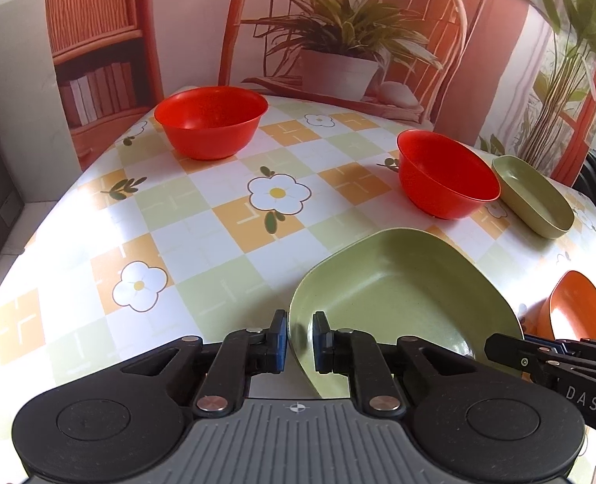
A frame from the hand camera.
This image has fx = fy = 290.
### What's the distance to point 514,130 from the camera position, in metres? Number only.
0.498

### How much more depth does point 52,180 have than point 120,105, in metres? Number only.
0.376

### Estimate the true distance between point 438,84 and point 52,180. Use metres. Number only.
1.288

